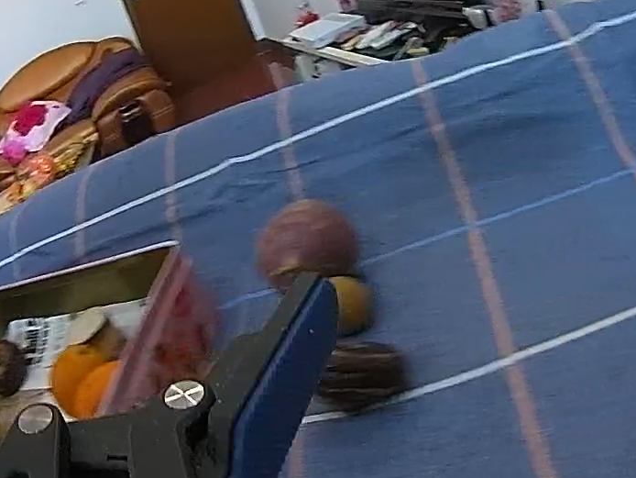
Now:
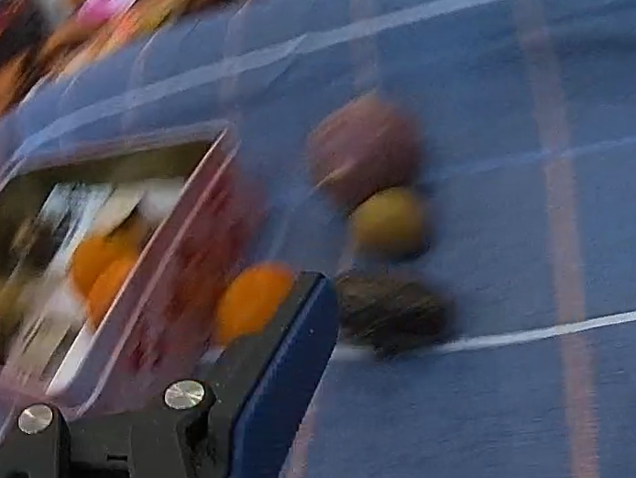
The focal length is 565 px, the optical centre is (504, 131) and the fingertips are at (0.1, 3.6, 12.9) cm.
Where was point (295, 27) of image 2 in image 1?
[224, 149]
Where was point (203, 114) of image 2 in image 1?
[152, 235]
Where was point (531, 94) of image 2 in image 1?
[448, 177]
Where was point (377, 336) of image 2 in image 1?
[344, 396]
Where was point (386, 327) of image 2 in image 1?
[351, 387]
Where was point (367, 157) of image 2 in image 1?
[309, 251]
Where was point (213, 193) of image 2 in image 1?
[177, 297]
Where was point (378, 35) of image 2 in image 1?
[303, 142]
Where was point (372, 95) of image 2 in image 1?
[305, 198]
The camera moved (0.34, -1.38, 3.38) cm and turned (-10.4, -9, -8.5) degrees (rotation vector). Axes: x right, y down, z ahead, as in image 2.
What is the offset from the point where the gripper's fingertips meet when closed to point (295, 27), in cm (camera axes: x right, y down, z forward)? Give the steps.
Match in image 1: (224, 149)
Lens distortion: too large to triangulate
Estimated depth: about 30.3 cm
Right of the camera: about -11.9 cm
Down from the camera: about -5.9 cm
From the fingertips = (right, down, depth) - fingertips = (-11.9, -5.9, 30.3) - (0.1, 3.6, 12.9) = (-12.0, -9.5, 17.4) cm
If I closed now, would that point be between the fingertips? no
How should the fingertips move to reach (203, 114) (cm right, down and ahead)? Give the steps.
Match in image 1: (152, 235)
Lens distortion: too large to triangulate
Estimated depth: about 30.2 cm
Right of the camera: about -17.9 cm
Down from the camera: about -1.0 cm
From the fingertips = (right, down, depth) - fingertips = (-17.9, -1.0, 30.2) - (0.1, 3.6, 12.9) = (-18.0, -4.6, 17.3) cm
If I closed now, would that point be between the fingertips? no
